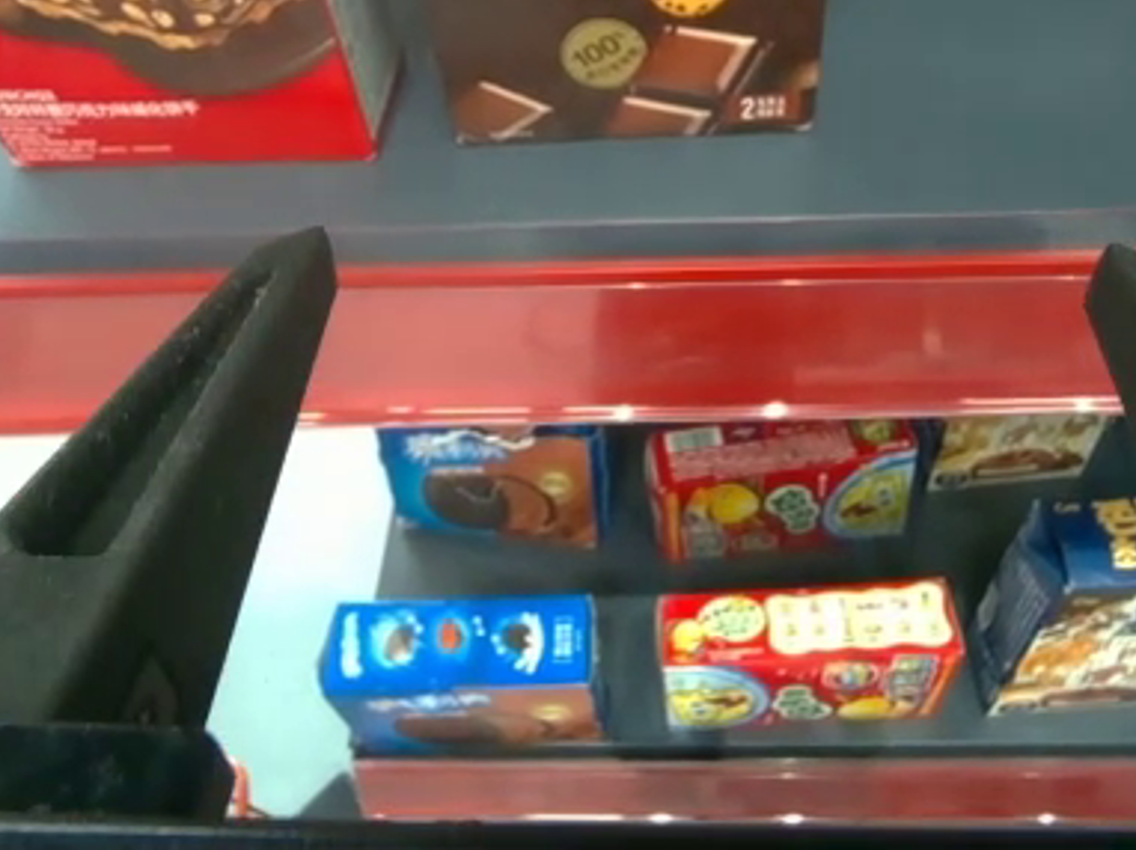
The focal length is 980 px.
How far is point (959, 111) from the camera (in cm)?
23.1
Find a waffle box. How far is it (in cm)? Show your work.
Position in the image: (843, 652)
Opposite edges: (666, 664), (962, 646)
Size in pixels = sqrt((962 - 666)**2 + (664 - 646)**2) = 297 px
Real size ~ 13.7 cm
Depth = focal length * real size / size in pixels = 980 * 13.7 / 297 = 45.2 cm
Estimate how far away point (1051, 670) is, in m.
0.457
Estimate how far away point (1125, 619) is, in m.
0.421
